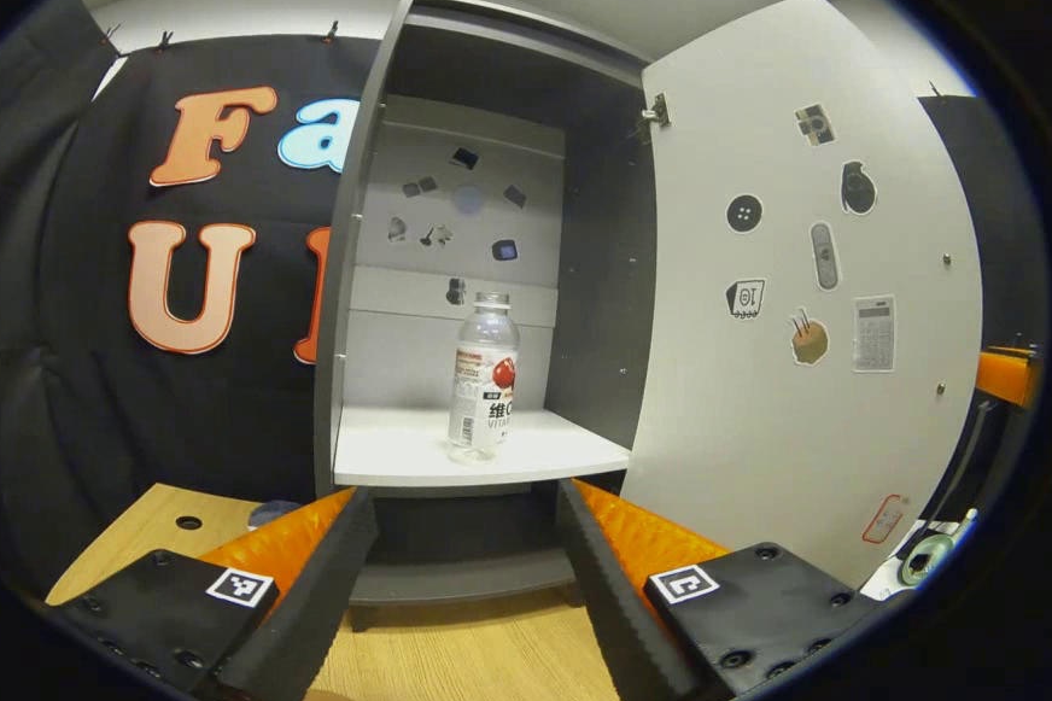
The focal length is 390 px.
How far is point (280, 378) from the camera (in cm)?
76.3
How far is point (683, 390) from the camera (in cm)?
36.7
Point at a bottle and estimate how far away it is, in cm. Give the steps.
Location: (489, 332)
Edges: (454, 375), (514, 380)
Span in the image = √((514 - 454)² + (380 - 375)²) = 60 px
Real span ≈ 6.2 cm
Distance from the camera = focal length · real span / span in the image = 390 · 6.2 / 60 = 40.3 cm
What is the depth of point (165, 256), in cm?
64.7
